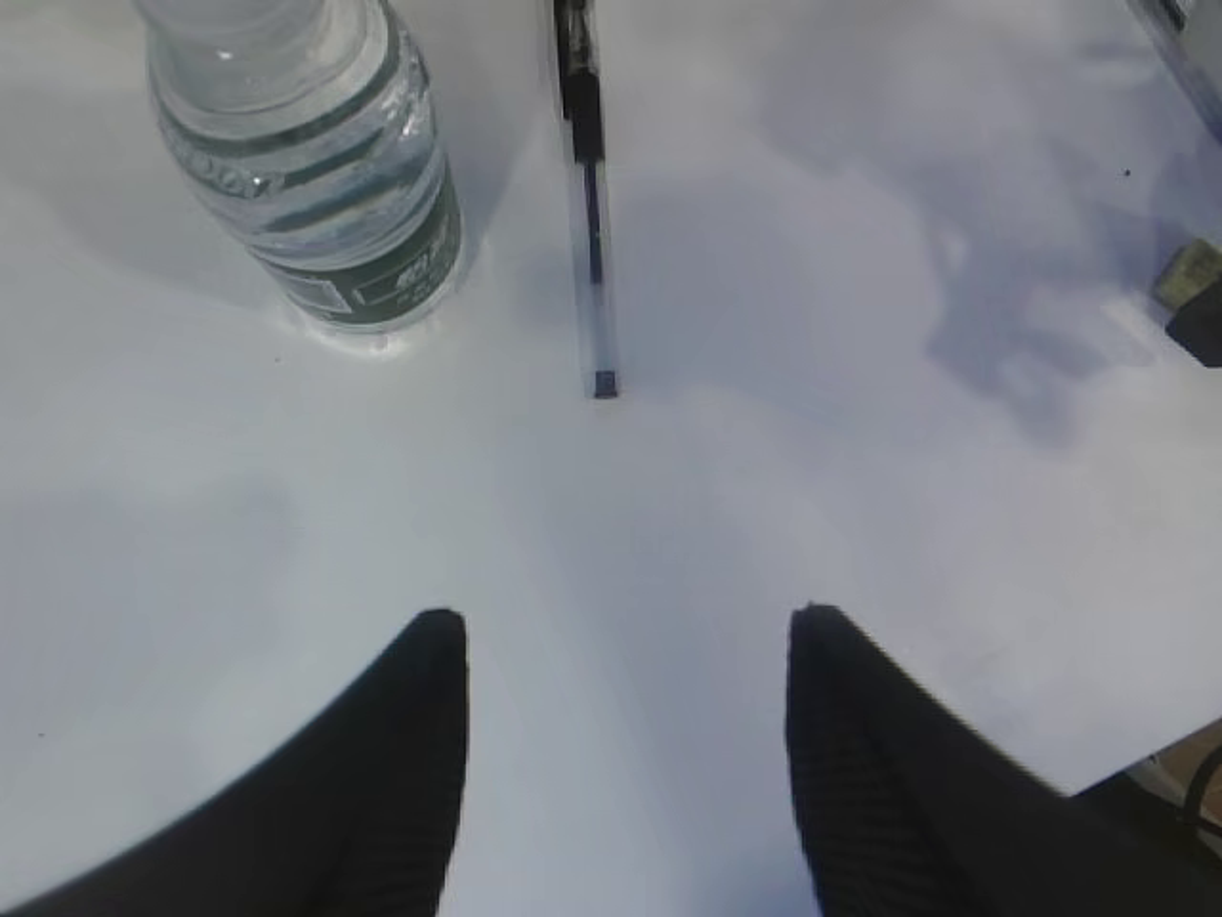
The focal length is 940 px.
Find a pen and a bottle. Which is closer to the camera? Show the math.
Pen: at (575, 37), depth: about 33.0 cm
Bottle: at (294, 104), depth: about 18.0 cm
Depths: 18.0 < 33.0
Closer: bottle
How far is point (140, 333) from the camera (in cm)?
30.6
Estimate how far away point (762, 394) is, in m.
0.323
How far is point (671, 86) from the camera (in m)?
0.336
